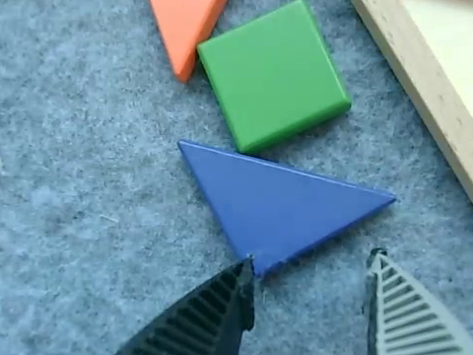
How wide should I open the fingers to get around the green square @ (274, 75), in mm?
34mm

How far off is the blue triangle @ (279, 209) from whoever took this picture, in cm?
12cm

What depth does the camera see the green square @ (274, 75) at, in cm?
13cm

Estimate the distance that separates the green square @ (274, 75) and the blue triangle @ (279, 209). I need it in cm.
4cm

